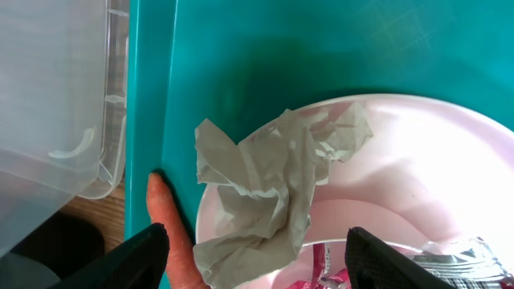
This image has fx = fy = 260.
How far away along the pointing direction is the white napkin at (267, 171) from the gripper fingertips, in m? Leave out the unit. 0.012
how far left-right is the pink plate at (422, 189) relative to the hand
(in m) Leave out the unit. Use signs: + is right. 0.085
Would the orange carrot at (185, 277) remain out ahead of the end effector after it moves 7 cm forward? No.
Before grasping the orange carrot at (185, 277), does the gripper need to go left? Yes.
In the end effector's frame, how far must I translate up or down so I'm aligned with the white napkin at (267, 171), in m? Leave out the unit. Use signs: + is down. -0.021
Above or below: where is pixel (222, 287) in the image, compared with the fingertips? Below.
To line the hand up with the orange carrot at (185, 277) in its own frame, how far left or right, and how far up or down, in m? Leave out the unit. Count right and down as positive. -0.047, 0.081
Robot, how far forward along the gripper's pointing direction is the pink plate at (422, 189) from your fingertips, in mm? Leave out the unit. 39
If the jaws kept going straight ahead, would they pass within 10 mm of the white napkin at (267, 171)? No.
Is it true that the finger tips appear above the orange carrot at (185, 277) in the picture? Yes.
